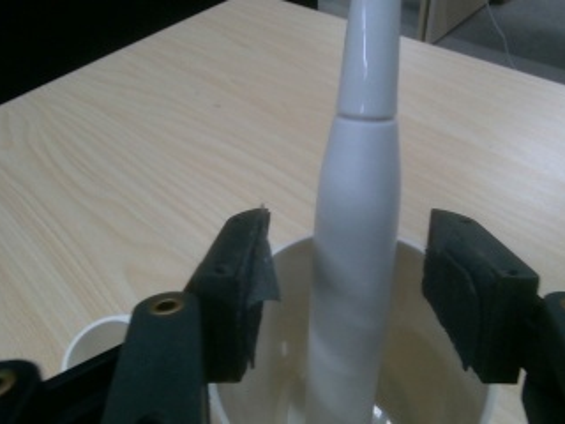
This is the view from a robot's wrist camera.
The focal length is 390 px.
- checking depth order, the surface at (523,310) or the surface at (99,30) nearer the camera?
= surface at (523,310)
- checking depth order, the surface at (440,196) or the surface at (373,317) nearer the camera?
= surface at (373,317)
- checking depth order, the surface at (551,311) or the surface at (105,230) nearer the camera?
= surface at (551,311)
